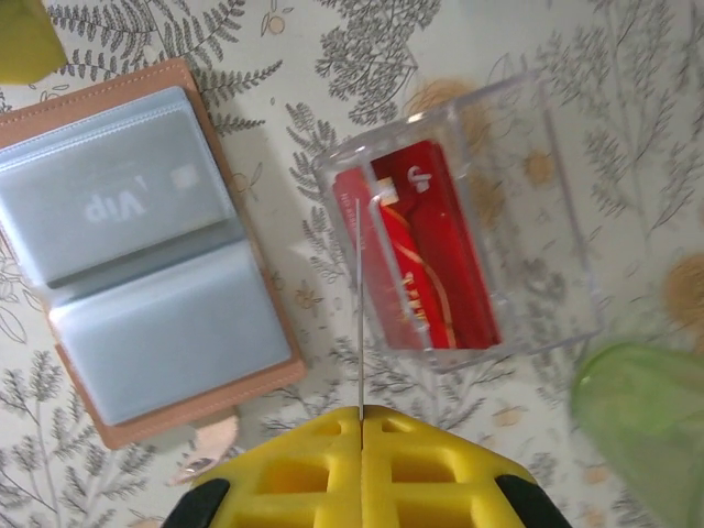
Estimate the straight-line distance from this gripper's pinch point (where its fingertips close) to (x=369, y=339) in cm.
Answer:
12.8

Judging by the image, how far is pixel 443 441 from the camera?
0.072m

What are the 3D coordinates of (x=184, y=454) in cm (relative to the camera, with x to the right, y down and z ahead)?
(-8.8, 9.8, 21.9)

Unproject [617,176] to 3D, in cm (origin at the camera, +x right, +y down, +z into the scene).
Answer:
(13.8, -4.6, 22.3)

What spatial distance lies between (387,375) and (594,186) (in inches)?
5.77

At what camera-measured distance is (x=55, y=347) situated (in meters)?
0.202

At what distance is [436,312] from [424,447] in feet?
0.376

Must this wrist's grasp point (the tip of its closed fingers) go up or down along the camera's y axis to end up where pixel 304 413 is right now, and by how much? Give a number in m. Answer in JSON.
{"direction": "down", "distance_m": 0.042}

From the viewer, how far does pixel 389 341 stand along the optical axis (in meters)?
0.213

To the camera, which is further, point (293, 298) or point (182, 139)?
point (293, 298)

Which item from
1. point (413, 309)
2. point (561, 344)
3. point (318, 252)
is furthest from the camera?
point (561, 344)

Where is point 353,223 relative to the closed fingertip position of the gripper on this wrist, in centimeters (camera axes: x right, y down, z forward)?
(-0.2, -5.4, 10.6)

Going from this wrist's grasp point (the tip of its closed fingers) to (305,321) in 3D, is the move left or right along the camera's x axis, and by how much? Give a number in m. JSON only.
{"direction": "left", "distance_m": 0.026}

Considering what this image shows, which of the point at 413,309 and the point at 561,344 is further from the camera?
the point at 561,344

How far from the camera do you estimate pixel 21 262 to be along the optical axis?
0.607ft

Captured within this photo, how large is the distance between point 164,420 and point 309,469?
6.51 inches

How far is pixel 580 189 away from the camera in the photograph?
22.2 centimetres

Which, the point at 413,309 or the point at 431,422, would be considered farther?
the point at 431,422

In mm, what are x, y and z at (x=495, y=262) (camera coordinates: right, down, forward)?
(73, -1, 223)

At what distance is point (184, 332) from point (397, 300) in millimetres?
100

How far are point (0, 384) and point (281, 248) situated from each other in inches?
5.89

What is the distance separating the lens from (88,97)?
0.185 m

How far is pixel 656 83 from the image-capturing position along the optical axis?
0.218 m

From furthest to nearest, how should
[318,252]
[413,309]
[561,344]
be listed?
[561,344], [318,252], [413,309]

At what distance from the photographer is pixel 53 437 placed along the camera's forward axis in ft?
0.690

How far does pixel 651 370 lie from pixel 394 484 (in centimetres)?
19.0

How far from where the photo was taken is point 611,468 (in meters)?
0.249
